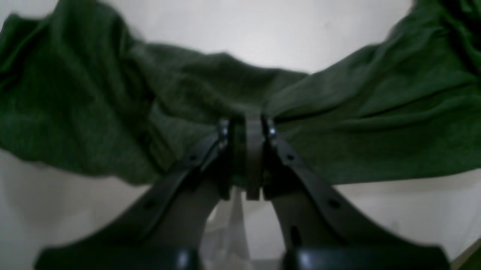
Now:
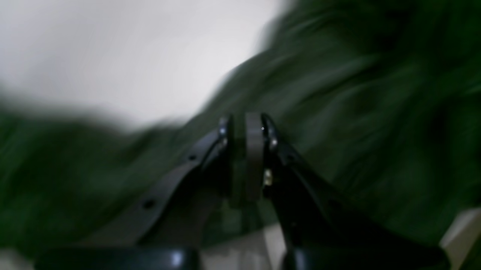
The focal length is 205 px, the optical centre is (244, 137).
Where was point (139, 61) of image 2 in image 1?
[286, 24]
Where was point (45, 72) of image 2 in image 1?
[200, 19]
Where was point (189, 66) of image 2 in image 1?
[330, 38]
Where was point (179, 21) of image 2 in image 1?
out of view
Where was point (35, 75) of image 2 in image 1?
[190, 19]
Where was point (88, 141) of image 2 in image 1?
[237, 89]
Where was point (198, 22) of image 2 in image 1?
out of view
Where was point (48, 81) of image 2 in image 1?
[202, 27]
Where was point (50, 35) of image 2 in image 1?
out of view
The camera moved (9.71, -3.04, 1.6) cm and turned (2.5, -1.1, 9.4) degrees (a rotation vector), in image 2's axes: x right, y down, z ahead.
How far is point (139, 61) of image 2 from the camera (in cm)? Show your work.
Match in image 1: (286, 24)
Lens distortion: small
Without the rotation = (286, 24) rotated by (-2.5, 1.1, -9.4) degrees = (271, 30)
Disparity in x = 271 - 139 = 132 px
Pixels from centre = 271 - 244 = 27 px
Depth = (focal length · move right - pixels from centre · move ahead) / disparity = (205 · 9.71 - 27 · 1.6) / 132 = (1990.55 - 43.2) / 132 = 1947.35 / 132 = 14.8 cm
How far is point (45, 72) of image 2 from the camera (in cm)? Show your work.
Match in image 1: (200, 19)
Lens distortion: small
Without the rotation = (200, 19) rotated by (-2.5, 1.1, -9.4) degrees = (188, 39)
Disparity in x = 188 - 45 = 143 px
Pixels from centre = 188 - 244 = -56 px
Depth = (focal length · move right - pixels from centre · move ahead) / disparity = (205 · 9.71 - (-56) · 1.6) / 143 = (1990.55 - (-89.6)) / 143 = 2080.15 / 143 = 14.5 cm
